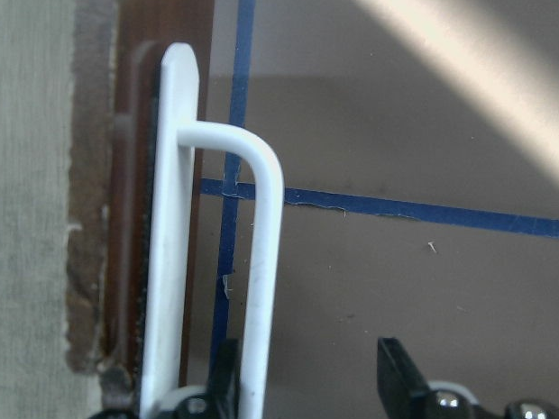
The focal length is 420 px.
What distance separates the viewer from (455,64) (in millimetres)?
229

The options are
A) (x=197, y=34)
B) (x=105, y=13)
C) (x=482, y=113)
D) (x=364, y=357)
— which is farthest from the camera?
(x=364, y=357)

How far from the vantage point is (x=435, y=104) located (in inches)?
9.17

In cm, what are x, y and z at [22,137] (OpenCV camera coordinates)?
(-9.6, -2.7, 15.6)

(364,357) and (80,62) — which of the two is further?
(364,357)

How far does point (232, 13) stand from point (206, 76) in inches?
3.49

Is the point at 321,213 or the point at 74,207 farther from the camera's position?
the point at 321,213

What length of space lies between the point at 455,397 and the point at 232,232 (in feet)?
0.570

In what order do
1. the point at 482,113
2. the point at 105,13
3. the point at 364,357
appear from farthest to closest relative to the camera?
the point at 364,357
the point at 482,113
the point at 105,13

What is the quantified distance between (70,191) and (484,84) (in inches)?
8.57

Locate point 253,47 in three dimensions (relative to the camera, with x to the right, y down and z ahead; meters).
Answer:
(-0.015, -0.097, 0.251)

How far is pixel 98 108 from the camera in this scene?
0.086 metres

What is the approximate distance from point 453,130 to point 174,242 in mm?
177

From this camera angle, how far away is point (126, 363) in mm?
107

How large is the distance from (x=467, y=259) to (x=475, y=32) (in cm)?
12.5

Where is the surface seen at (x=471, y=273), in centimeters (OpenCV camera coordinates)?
(10.9, 3.6, 23.7)

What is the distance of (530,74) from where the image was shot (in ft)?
0.729

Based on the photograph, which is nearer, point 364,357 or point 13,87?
point 13,87

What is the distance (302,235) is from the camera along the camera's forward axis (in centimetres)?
25.4

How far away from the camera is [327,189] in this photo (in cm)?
24.9

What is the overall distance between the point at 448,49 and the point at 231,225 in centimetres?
16.1

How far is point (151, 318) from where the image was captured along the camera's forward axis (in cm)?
11.4

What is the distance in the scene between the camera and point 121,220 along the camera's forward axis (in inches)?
3.76
